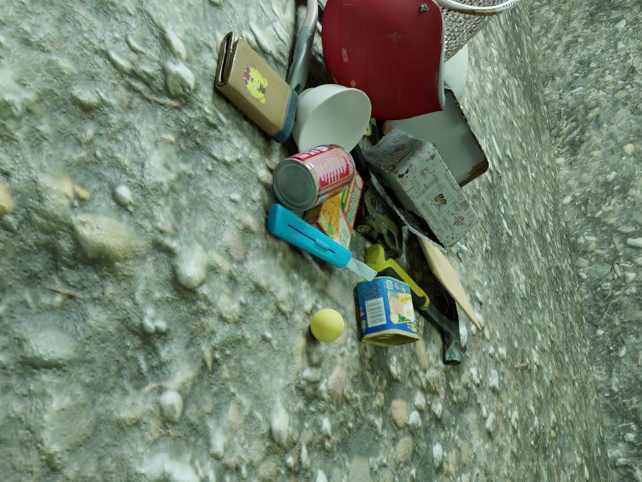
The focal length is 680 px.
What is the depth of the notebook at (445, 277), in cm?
121.4
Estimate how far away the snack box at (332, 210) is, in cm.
92.3
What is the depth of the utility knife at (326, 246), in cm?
84.8
